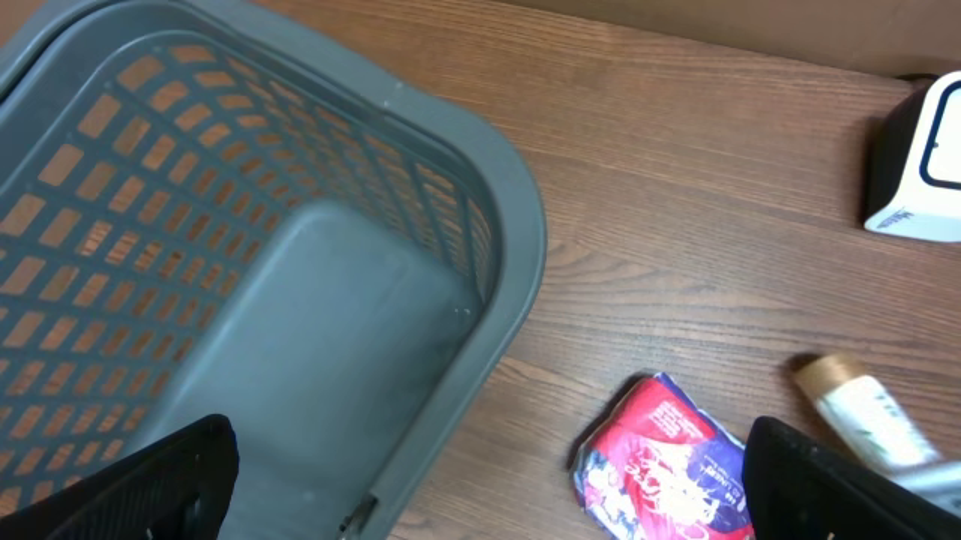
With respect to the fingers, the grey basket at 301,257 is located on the left.
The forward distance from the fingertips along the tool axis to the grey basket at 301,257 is 37cm.
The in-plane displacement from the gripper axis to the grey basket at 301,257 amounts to 18cm left and 13cm down.
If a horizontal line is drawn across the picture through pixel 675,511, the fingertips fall above it.
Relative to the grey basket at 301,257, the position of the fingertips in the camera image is lower.
